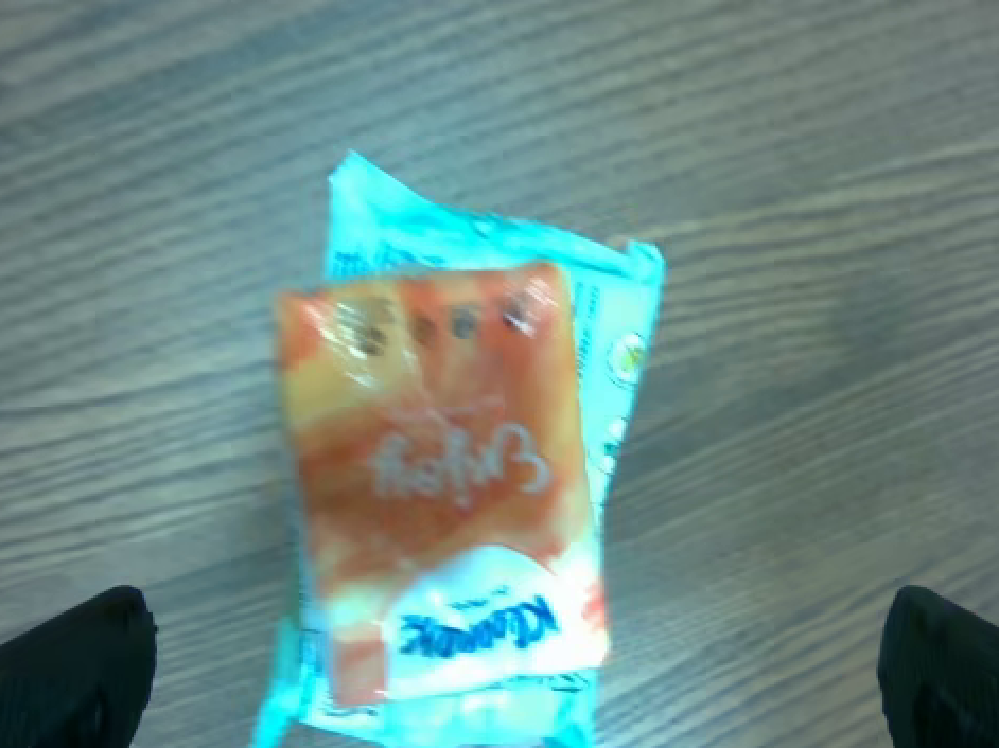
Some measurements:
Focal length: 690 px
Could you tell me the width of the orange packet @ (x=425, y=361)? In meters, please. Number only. 0.049
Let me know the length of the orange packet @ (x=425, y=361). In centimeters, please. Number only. 7.4
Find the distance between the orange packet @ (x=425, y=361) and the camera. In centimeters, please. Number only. 11.6
